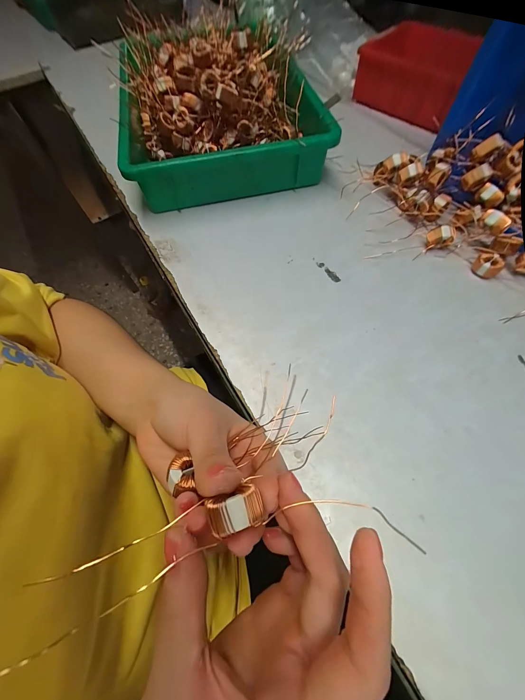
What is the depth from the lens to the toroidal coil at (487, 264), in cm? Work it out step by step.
Edge pixels: (471, 265), (504, 265)
True size across the view ≈ 3.4 cm
Size in pixels = 504 − 471 = 33 px
Focal length ≈ 270 px
Depth = focal length × true size / size in pixels = 270 × 3.4 / 33 = 27.8 cm
